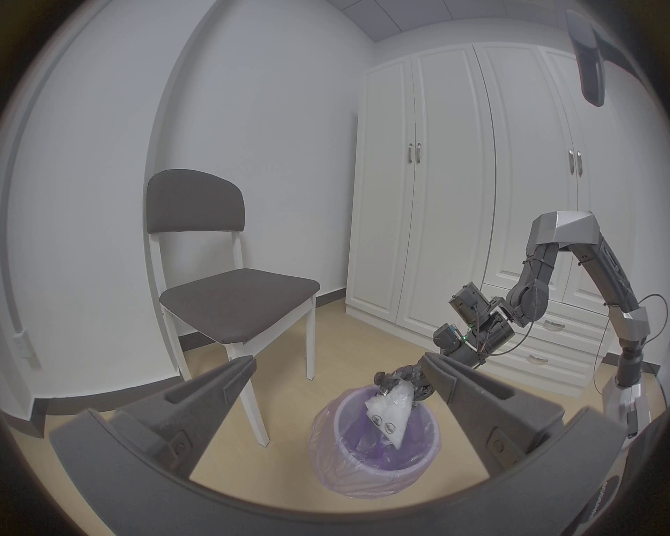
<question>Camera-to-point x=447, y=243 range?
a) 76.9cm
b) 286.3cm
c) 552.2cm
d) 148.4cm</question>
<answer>a</answer>
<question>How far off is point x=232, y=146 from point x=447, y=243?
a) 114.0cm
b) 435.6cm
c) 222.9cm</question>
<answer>a</answer>
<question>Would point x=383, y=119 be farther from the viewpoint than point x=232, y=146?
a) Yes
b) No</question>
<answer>a</answer>
